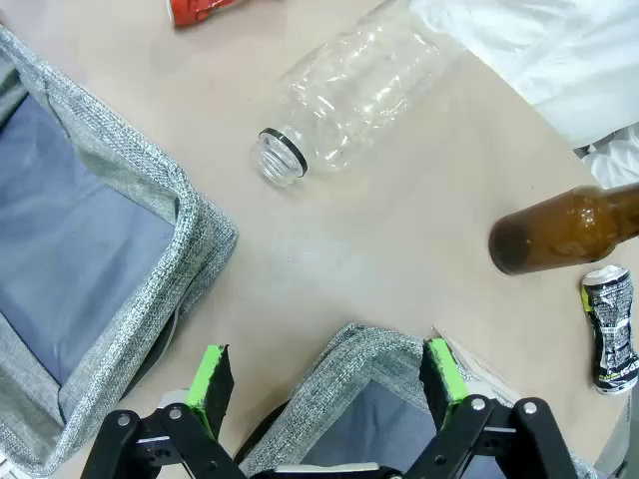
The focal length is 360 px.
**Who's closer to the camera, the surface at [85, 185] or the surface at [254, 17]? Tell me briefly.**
Going with the surface at [85, 185].

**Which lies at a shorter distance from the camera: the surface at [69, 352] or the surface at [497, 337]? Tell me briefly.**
The surface at [69, 352] is the nearer one.

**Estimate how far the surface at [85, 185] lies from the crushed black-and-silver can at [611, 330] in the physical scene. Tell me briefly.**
It comes to 0.500 m.

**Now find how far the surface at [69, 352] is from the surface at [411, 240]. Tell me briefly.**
My estimate is 0.287 m.

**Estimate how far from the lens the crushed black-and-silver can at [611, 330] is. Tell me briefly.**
That's 0.269 m.

